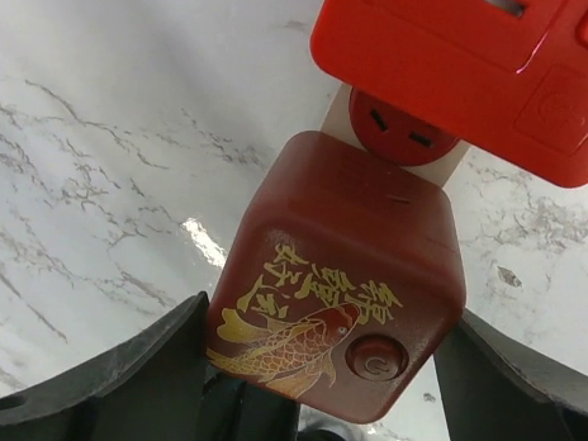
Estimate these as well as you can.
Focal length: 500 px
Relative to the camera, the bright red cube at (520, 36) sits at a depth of 8.6cm.
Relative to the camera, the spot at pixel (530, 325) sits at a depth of 20.8cm.
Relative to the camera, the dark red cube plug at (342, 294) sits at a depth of 11.7cm.
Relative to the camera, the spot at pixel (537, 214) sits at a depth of 18.5cm.
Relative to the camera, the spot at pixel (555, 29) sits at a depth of 8.4cm.
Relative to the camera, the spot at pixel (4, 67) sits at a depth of 22.2cm.
